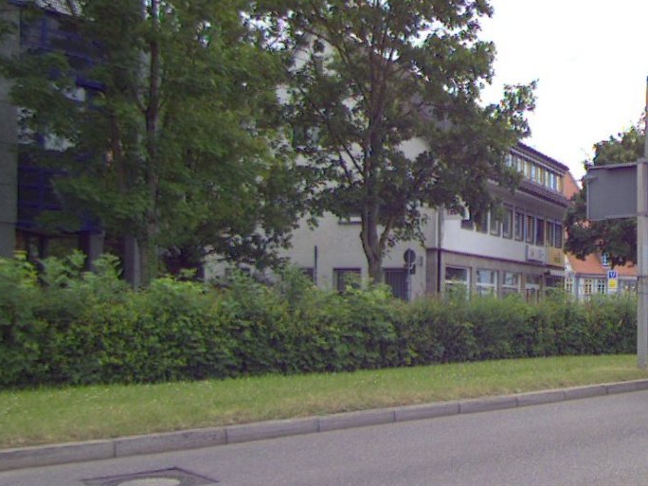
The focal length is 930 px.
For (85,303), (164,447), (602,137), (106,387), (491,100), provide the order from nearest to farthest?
(164,447) < (106,387) < (85,303) < (491,100) < (602,137)

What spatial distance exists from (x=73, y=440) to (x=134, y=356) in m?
5.93

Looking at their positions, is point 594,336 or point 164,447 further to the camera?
point 594,336

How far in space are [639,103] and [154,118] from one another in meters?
31.6

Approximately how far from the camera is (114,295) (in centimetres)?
1392

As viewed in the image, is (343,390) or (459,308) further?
(459,308)

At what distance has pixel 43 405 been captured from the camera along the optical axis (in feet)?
30.4

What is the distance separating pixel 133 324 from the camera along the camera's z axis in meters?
13.9

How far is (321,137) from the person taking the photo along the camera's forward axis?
32616 millimetres

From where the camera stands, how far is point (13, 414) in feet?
29.0

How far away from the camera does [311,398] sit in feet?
31.8

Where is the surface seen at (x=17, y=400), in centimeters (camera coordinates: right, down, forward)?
(-299, 153, 1002)

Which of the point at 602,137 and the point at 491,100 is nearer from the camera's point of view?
the point at 491,100

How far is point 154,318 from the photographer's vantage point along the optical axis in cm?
1413

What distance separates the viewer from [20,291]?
13.0 meters

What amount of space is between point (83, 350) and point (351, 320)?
515 centimetres

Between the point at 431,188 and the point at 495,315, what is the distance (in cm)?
994

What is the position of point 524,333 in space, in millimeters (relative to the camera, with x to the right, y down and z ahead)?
(4594, 1975, 20969)

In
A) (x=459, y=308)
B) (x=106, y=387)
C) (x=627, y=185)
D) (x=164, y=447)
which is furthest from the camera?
(x=459, y=308)

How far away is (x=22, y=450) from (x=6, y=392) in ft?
10.6

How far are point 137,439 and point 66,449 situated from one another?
621mm

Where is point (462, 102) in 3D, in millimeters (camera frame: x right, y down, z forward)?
(4190, -4053, 27886)

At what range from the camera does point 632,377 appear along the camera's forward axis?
515 inches
